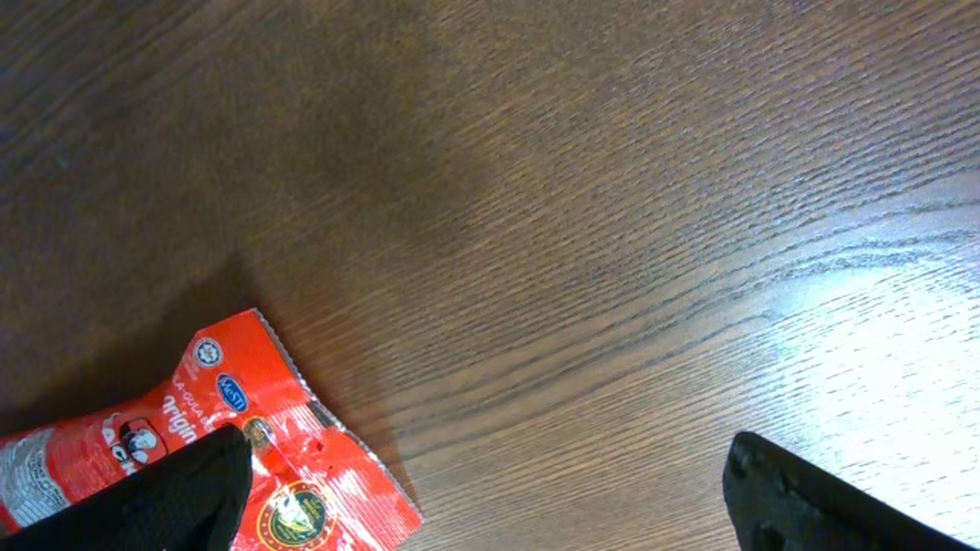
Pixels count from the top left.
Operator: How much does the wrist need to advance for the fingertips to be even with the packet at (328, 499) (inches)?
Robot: 2.5 in forward.
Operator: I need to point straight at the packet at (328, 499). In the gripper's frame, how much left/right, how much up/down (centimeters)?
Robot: Move 6.0 cm left and 8.6 cm down.
